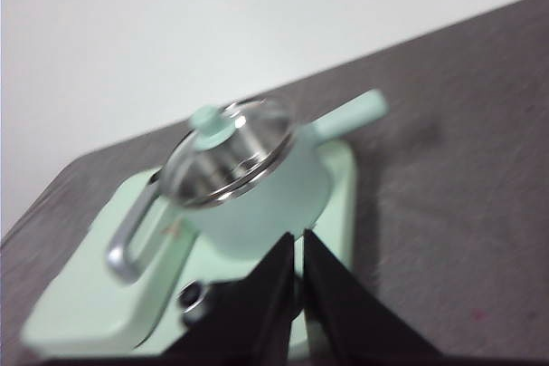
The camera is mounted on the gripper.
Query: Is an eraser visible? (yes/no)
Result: no
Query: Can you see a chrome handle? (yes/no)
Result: yes
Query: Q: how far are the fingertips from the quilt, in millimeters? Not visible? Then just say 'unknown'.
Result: unknown
